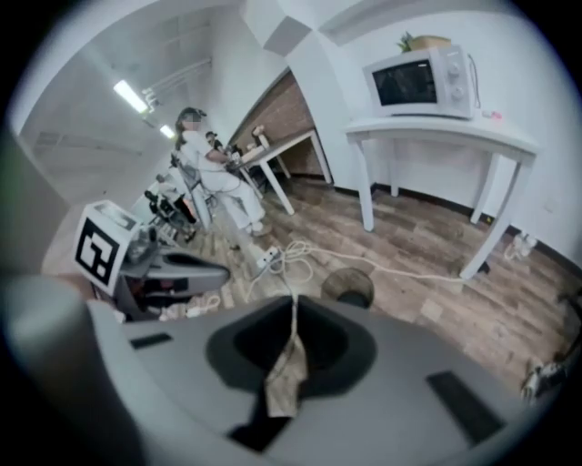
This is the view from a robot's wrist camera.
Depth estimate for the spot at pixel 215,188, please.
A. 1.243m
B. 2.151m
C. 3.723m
A
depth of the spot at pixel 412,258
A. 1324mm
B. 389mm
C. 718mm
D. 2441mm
C
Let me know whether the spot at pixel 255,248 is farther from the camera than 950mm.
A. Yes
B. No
A
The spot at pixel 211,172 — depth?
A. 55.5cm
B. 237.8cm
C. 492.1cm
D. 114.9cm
D
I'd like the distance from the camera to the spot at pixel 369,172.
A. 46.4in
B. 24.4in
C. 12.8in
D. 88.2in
A
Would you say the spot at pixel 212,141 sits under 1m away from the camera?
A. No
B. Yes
A
